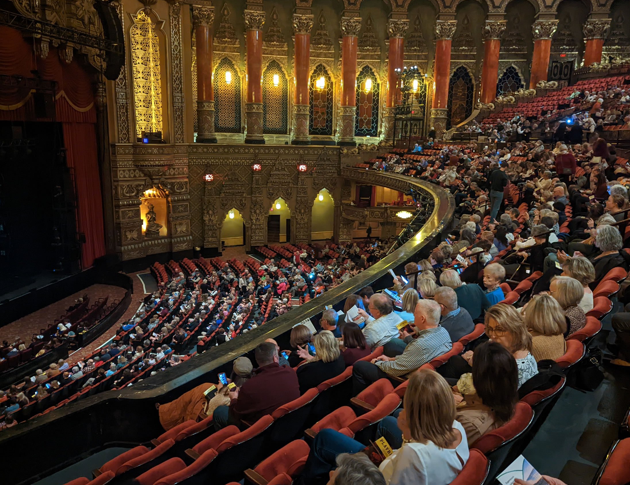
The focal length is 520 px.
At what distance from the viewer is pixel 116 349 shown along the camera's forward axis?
439 inches

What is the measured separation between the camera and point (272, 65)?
2542 cm

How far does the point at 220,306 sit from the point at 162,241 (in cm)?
834

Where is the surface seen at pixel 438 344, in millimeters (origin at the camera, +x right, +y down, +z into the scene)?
(922, 765, 3892)

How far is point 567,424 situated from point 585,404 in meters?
0.32

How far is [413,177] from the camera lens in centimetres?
1771

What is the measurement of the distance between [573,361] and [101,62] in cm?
1766

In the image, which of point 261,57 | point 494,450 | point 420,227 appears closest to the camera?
point 494,450

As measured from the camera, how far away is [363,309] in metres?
4.97

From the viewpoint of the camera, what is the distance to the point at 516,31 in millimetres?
26789

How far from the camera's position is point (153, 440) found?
4.14 meters

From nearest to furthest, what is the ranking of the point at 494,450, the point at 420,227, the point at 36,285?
1. the point at 494,450
2. the point at 420,227
3. the point at 36,285

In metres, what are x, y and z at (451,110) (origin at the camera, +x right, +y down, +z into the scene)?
(7.19, -6.96, 27.48)

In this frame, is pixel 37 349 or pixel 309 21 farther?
pixel 309 21

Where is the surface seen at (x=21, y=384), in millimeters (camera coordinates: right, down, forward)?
(-5678, 2750, 9990)

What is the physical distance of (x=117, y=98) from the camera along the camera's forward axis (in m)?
18.5

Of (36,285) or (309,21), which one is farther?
(309,21)

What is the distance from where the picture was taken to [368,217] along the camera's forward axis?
2290 centimetres

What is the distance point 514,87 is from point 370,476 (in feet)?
94.3

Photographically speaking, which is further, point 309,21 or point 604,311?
point 309,21

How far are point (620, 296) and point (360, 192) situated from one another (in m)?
21.5

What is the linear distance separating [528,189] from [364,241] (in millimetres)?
12522

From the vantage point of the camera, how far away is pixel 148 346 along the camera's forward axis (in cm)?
1137
